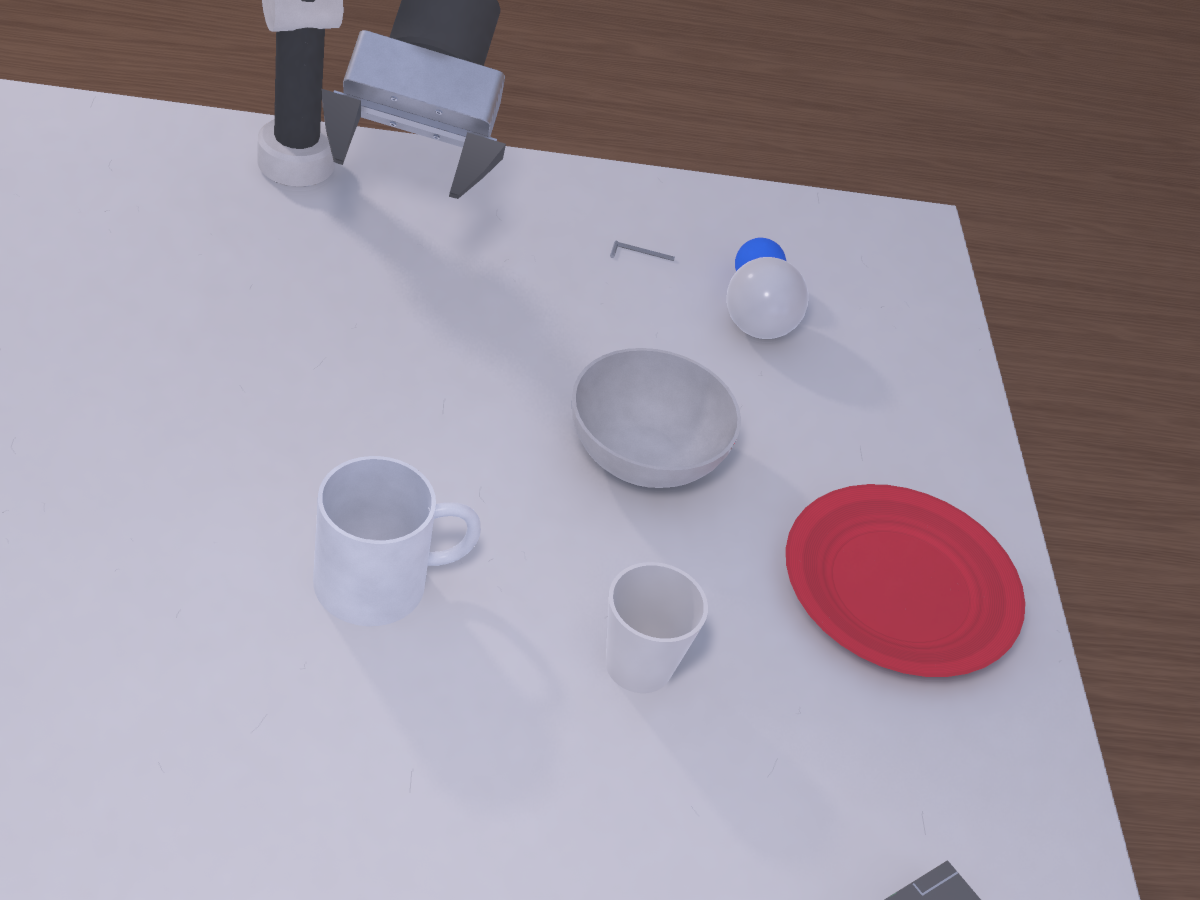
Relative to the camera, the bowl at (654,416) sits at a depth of 1.3m.
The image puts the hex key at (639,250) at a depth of 1.5m.
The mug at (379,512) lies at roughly 1.2m from the camera.
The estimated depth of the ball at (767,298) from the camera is 1.4m.
